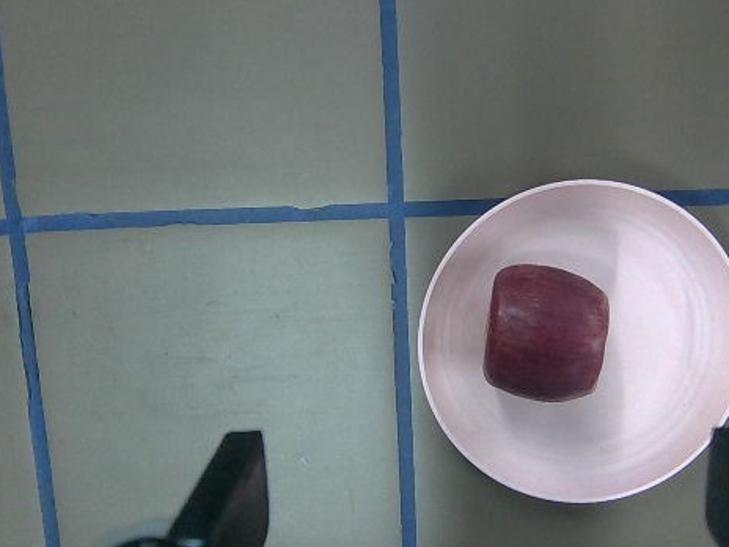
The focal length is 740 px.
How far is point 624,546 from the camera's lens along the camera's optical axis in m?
0.48

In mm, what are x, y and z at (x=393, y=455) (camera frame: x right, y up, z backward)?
(19, -119, -484)

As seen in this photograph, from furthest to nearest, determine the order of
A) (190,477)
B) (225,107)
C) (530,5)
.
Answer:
(190,477)
(225,107)
(530,5)

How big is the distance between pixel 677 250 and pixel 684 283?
0.90 inches

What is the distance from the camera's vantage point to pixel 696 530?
470 mm

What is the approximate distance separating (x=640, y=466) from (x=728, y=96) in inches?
9.21

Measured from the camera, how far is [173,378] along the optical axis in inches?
19.29

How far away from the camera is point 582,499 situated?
1.466ft

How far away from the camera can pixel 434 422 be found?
0.48 m

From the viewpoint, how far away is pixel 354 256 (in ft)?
1.53

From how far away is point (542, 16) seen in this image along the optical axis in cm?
43.1

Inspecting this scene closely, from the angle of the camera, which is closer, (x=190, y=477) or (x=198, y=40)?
(x=198, y=40)

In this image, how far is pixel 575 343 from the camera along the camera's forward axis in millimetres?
375

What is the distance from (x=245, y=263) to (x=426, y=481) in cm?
18.5

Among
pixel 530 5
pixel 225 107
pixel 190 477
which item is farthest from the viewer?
pixel 190 477

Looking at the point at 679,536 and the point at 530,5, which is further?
the point at 679,536

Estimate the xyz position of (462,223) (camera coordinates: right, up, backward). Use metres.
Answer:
(0.061, 0.031, -0.455)

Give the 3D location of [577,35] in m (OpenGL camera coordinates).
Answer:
(0.127, 0.143, -0.430)

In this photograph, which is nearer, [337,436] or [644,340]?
[644,340]

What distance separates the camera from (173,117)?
0.46 meters

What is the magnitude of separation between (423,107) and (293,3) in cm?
9.9

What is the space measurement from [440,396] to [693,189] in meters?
0.20

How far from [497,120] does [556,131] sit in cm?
3.7
